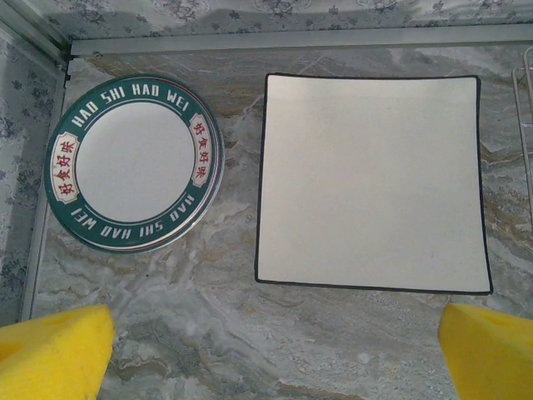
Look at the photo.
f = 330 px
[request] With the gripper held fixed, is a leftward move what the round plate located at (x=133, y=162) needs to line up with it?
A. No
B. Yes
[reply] A.
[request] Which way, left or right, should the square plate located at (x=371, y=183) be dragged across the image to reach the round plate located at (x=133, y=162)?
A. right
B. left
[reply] B.
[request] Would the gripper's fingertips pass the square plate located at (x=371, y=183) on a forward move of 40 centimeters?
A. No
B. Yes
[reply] B.
